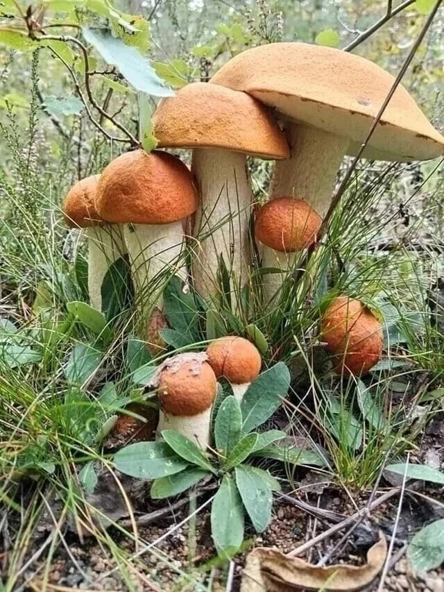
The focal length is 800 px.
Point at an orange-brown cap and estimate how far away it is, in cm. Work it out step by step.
Location: (218, 122)
Edges: (155, 111), (284, 136)
Apparent size = sqrt((284 - 155)^2 + (136 - 111)^2) = 131 px
Physical size: about 8.8 cm
Distance = focal length * physical size / apparent size = 800 * 8.8 / 131 = 53.7 cm
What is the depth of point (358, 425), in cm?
53.8
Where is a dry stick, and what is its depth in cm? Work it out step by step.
Location: (340, 525)
Edges: (288, 556), (399, 488)
Apparent size = sqrt((399 - 288)^2 + (556 - 488)^2) = 130 px
Physical size: about 7.7 cm
Distance = focal length * physical size / apparent size = 800 * 7.7 / 130 = 47.4 cm
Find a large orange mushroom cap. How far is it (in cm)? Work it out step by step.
Location: (146, 189)
Edges: (97, 191), (195, 188)
Apparent size = sqrt((195 - 97)^2 + (191 - 188)^2) = 98 px
Physical size: about 6.7 cm
Distance = focal length * physical size / apparent size = 800 * 6.7 / 98 = 54.7 cm
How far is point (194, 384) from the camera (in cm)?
48.9
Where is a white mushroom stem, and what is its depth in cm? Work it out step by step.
Location: (220, 218)
Edges: (215, 294), (222, 150)
Apparent size = sqrt((222 - 215)^2 + (294 - 150)^2) = 144 px
Physical size: about 10.8 cm
Distance = focal length * physical size / apparent size = 800 * 10.8 / 144 = 60.0 cm
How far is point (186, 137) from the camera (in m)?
0.533
